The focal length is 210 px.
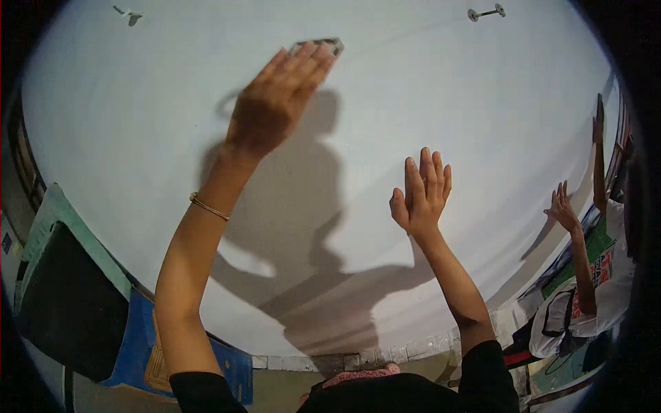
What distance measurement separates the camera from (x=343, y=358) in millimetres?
1134

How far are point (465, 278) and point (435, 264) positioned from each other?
69mm

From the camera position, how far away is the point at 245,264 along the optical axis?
0.429m

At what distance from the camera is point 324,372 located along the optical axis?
112.0 cm

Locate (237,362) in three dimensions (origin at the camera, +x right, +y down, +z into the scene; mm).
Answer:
(-480, 912, 936)

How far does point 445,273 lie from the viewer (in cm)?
31.6

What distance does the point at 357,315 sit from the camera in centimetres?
68.5

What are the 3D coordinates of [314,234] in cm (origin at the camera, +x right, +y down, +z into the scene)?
(-0.7, 4.6, 37.7)

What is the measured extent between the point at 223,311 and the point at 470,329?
1212mm

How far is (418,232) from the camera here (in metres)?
0.330

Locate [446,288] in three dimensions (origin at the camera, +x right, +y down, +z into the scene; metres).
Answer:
(0.236, 0.148, 0.320)

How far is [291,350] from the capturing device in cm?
114.7

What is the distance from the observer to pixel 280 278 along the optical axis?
19.13 inches

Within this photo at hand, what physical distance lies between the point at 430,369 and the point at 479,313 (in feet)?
3.882

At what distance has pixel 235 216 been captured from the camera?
1.132 ft
